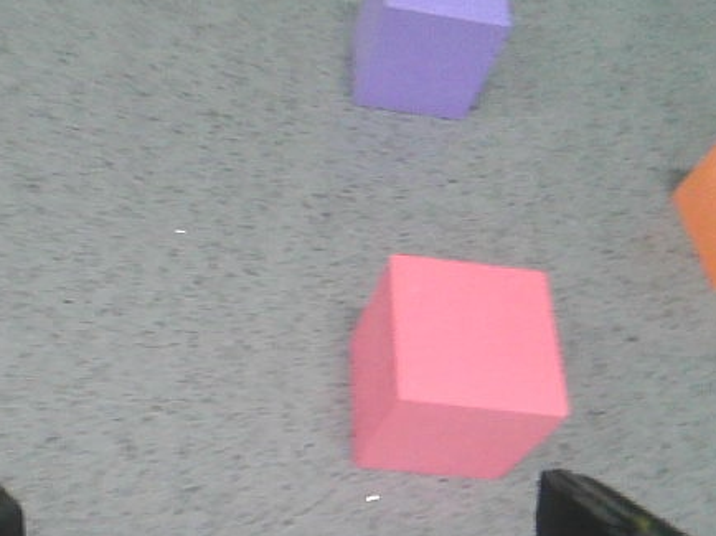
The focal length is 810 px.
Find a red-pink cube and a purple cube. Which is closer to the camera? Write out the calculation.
Red-pink cube: pixel (454, 348), depth ≈ 27.8 cm
Purple cube: pixel (429, 43), depth ≈ 38.6 cm
Compare the depths: 27.8 < 38.6
Answer: red-pink cube
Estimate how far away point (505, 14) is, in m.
0.381
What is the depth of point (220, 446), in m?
0.310
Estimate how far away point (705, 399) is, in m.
0.362
